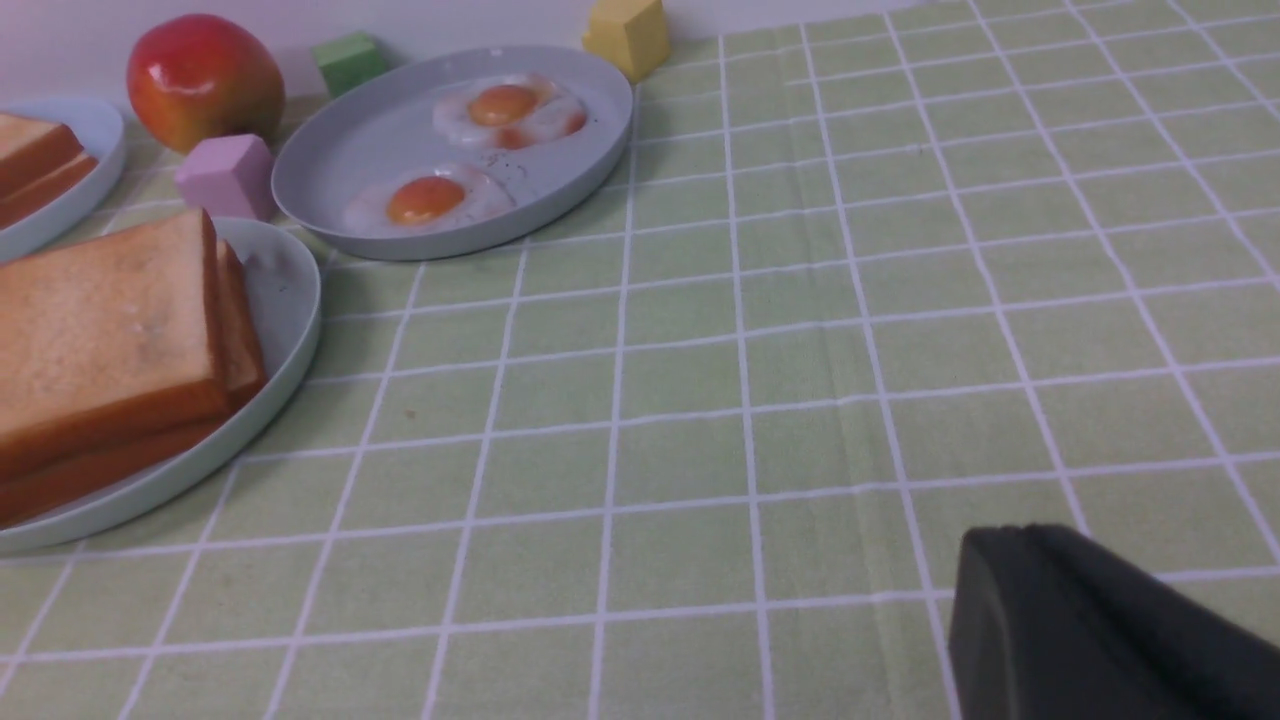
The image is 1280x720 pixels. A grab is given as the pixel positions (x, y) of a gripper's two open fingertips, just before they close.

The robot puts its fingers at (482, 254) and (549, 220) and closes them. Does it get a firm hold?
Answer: No

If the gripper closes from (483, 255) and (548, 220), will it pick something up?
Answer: No

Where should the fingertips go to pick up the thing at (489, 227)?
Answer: [[447, 222], [450, 291]]

